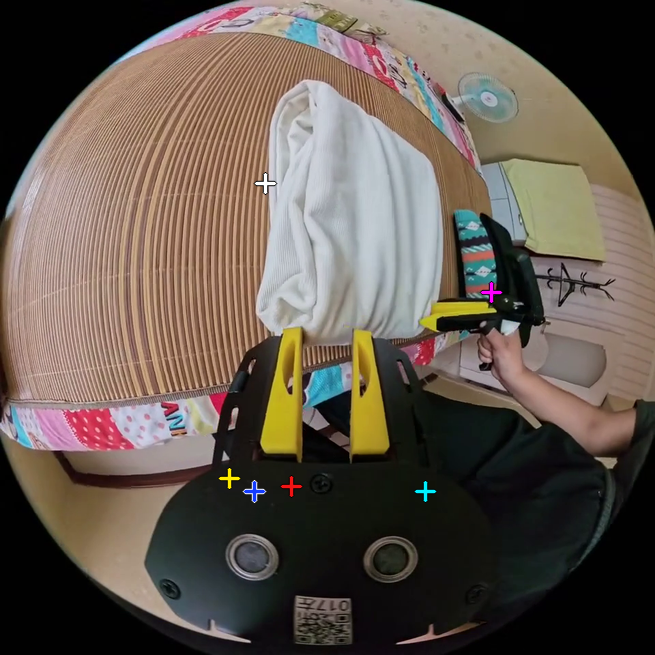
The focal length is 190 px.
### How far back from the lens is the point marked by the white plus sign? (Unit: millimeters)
I'd estimate 173 millimeters.

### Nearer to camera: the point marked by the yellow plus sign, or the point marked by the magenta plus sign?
The point marked by the yellow plus sign, by the look of it.

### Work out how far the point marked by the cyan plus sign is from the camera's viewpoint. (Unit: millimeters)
Its depth is about 42 millimeters.

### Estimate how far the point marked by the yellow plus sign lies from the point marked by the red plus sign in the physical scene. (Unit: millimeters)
~20 millimeters

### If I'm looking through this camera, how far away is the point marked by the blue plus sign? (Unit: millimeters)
Somewhere near 42 millimeters.

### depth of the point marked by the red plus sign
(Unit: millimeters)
45 millimeters, roughly.

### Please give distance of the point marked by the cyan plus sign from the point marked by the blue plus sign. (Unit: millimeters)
Just about 50 millimeters.

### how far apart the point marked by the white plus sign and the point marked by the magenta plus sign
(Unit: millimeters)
Estimated: 662 millimeters.

